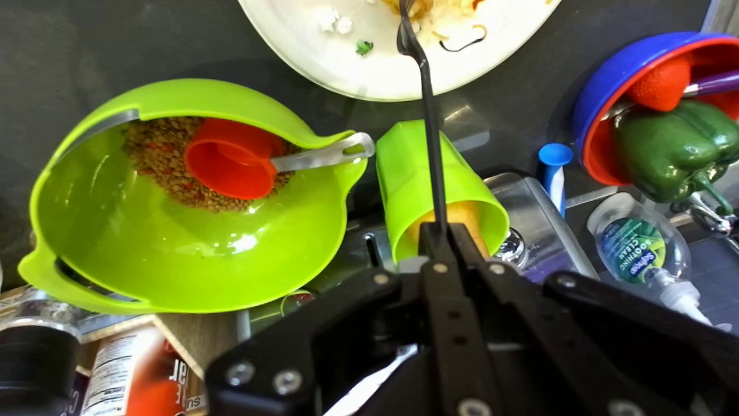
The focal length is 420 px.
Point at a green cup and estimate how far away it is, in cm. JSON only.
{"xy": [406, 167], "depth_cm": 30.9}
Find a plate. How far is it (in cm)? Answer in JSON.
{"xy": [375, 81], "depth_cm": 29.9}
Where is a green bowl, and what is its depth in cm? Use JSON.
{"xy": [277, 248], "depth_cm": 34.7}
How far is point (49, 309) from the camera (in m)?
0.31
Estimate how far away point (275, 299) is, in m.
0.35
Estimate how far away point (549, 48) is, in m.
0.33
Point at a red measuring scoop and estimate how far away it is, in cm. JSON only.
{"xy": [231, 159], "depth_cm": 32.2}
